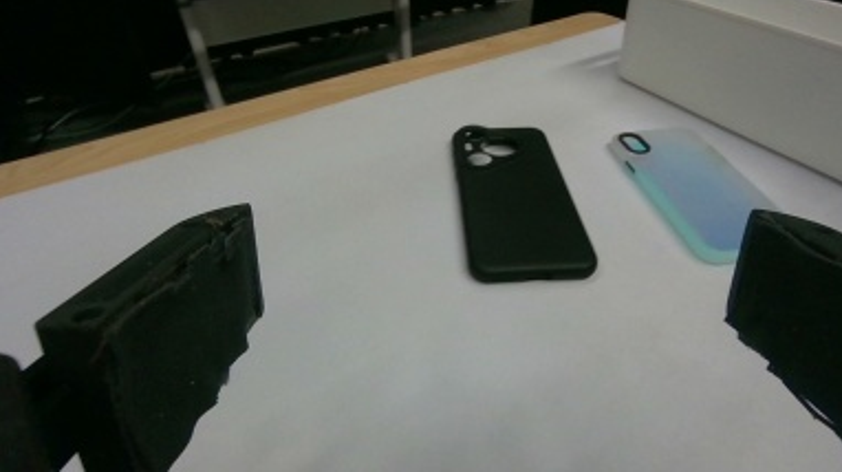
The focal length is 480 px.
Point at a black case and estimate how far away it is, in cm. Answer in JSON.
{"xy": [521, 204], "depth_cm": 32.2}
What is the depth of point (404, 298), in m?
0.272
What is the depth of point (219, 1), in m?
1.508
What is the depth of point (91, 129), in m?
1.609
